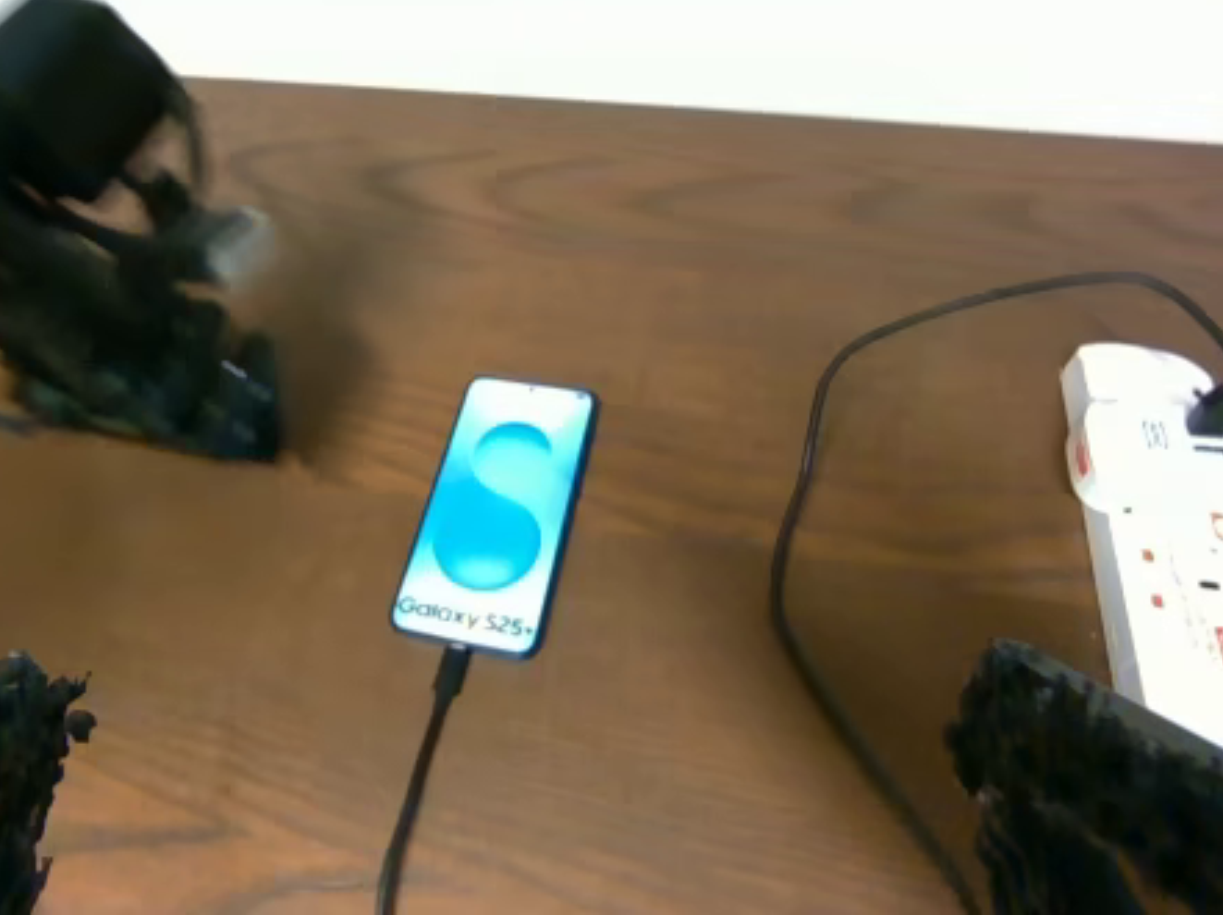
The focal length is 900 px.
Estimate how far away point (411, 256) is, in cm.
59.4
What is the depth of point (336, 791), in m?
0.403
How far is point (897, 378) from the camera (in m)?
0.501
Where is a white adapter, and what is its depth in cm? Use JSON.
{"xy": [1166, 483], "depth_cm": 39.0}
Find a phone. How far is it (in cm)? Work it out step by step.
Position in the image: (492, 530)
Opposite edges: (432, 495), (569, 529)
Span in the image = √((569 - 432)² + (529 - 495)²) = 141 px
Real span ≈ 7.5 cm
Distance from the camera = focal length × real span / span in the image = 900 × 7.5 / 141 = 47.9 cm
